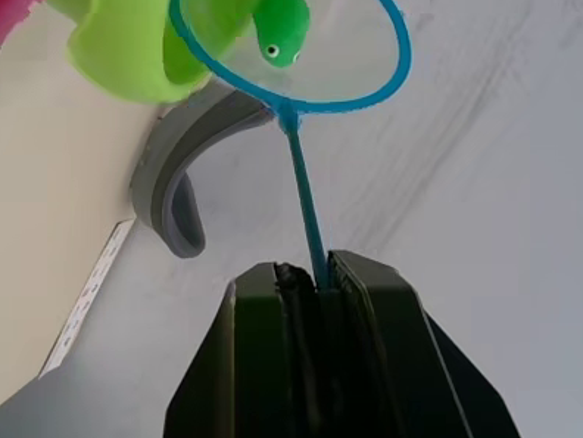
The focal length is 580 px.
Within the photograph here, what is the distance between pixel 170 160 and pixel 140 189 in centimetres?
4.2

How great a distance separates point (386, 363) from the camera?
6.3cm

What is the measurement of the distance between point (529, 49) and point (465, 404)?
0.483 meters

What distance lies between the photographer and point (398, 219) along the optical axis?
1.763ft

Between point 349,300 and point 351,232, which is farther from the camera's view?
point 351,232

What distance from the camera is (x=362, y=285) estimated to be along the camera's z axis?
7.4 centimetres

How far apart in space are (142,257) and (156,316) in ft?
0.244

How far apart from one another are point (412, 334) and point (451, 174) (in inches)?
18.65

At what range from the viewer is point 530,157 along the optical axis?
512 millimetres

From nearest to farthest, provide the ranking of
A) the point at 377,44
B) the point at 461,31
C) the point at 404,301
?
the point at 404,301
the point at 377,44
the point at 461,31

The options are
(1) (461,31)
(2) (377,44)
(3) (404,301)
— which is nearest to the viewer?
(3) (404,301)

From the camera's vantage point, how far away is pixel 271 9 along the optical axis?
16.1 cm

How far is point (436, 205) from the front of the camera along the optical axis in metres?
0.531

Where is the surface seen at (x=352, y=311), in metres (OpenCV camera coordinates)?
(0.008, 0.012, 0.073)

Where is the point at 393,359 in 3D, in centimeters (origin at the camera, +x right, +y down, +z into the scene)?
(1.1, 1.5, 6.4)

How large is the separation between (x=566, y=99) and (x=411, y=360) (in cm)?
49.4

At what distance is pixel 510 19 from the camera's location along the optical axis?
483mm

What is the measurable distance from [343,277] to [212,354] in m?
0.023

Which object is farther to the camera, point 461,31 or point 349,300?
point 461,31

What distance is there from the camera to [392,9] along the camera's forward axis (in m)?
0.187

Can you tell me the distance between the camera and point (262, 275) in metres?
0.084

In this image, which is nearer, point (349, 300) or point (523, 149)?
point (349, 300)

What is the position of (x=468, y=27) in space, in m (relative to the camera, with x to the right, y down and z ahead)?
(0.140, -0.152, 0.488)
